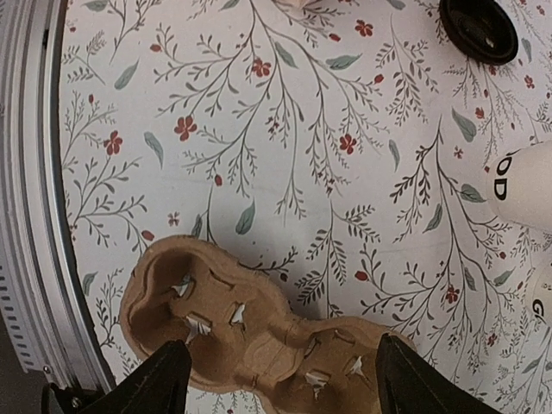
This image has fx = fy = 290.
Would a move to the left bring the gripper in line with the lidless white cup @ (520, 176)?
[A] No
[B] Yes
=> A
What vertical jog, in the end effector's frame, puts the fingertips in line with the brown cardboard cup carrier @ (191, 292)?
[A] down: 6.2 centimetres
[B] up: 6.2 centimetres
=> A
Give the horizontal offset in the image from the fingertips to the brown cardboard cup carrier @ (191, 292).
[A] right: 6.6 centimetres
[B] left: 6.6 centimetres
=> B
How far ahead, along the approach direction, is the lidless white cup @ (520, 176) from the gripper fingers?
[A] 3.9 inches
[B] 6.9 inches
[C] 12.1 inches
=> A
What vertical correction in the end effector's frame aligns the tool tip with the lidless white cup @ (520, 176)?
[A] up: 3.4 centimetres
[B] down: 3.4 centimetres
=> A
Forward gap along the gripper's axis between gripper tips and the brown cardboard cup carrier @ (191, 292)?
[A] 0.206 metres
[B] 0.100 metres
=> B
